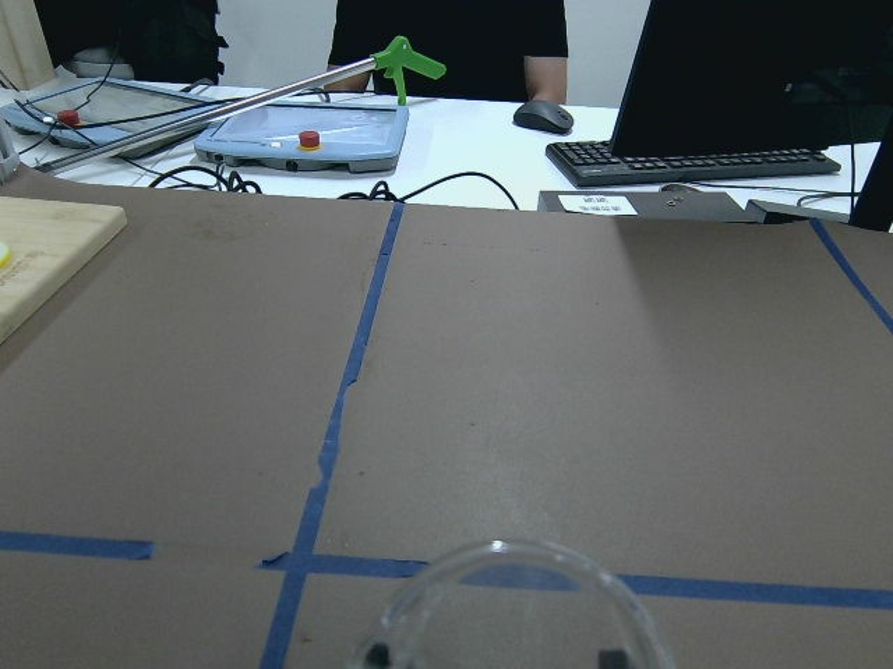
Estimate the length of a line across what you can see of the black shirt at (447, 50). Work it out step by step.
Physical span ≈ 50.0 cm
Edges: (331, 50), (567, 50)
Span in the image = 567 − 331 = 236 px
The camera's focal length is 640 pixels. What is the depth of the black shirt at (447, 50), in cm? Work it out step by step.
Depth = focal length × physical span ÷ span in the image = 640 × 50.0 ÷ 236 = 135.6 cm
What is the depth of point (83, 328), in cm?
44.8
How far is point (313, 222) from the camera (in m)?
0.59
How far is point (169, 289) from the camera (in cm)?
49.1
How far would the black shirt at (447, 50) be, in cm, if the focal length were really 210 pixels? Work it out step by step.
Depth = focal length × physical span ÷ span in the image = 210 × 50.0 ÷ 236 = 44.5 cm
